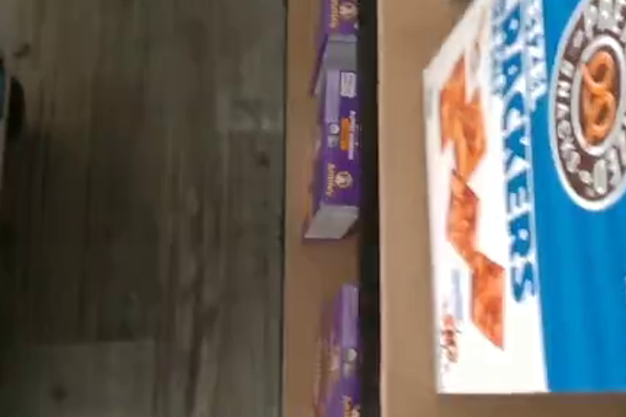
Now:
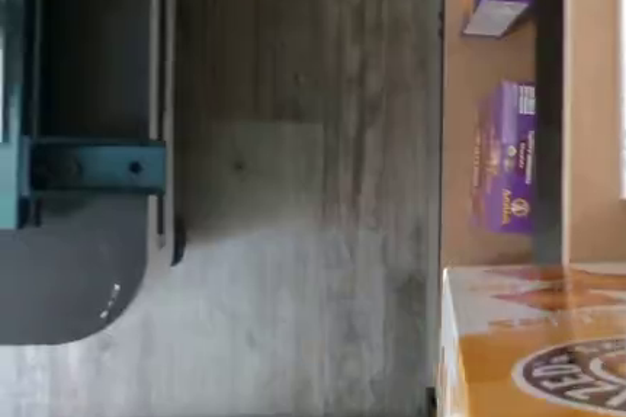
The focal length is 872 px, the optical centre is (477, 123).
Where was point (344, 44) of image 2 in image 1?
[180, 254]
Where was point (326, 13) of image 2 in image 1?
[161, 224]
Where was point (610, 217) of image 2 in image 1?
[428, 412]
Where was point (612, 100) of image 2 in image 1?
[425, 299]
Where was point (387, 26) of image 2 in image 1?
[225, 235]
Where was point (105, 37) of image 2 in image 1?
out of view
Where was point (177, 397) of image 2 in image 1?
out of view
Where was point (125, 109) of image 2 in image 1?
out of view
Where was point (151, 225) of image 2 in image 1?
out of view
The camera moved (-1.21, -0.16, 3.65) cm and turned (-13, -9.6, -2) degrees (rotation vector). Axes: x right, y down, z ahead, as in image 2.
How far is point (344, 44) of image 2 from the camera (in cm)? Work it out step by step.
Same point in image 1: (180, 254)
Lens distortion: small
Corrected for the turn = (180, 254) rotated by (13, 9.6, 2) degrees = (337, 46)
Shift in x = 337 - 344 = -7 px, too small to triangulate
Estimated depth ≈ 105.3 cm
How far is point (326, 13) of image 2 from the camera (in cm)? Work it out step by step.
Same point in image 1: (161, 224)
Lens distortion: small
Corrected for the turn = (161, 224) rotated by (13, 9.6, 2) degrees = (319, 17)
Shift in x = 319 - 326 = -7 px, too small to triangulate
Estimated depth ≈ 105.3 cm
